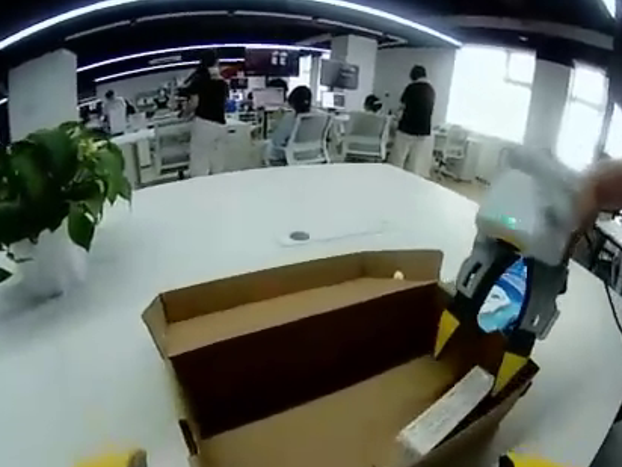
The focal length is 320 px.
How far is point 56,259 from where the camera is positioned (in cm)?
41.3

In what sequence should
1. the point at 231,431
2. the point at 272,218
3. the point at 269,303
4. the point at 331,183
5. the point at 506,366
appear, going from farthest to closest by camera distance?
1. the point at 331,183
2. the point at 272,218
3. the point at 269,303
4. the point at 231,431
5. the point at 506,366

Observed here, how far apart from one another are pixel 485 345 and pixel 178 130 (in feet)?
9.375

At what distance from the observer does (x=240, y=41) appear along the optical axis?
5474 millimetres

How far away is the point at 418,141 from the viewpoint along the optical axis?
350.3cm

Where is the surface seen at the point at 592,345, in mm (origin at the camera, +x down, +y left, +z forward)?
(156, -488, 364)

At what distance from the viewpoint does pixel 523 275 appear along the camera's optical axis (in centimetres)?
44.3

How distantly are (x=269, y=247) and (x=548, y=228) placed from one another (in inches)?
18.67

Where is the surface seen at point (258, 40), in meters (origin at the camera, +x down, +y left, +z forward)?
(-4.035, 1.063, 5.595)

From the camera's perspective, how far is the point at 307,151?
2.796m

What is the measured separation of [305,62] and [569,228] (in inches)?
262.95

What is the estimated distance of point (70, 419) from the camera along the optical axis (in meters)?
0.228

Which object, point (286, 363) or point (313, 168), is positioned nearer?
point (286, 363)

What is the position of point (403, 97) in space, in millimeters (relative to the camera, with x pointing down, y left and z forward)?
(-1580, -995, 3261)

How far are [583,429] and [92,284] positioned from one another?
773mm

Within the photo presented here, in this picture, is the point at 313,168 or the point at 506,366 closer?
the point at 506,366

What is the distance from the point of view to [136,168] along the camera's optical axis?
2.798 meters

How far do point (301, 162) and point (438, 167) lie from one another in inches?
98.45

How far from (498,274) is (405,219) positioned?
19.81 inches

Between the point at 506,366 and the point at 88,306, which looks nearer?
the point at 506,366

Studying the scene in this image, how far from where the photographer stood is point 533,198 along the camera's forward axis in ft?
0.593

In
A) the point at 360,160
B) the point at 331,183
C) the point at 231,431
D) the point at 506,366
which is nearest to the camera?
the point at 506,366

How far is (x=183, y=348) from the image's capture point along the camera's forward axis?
23.4 cm
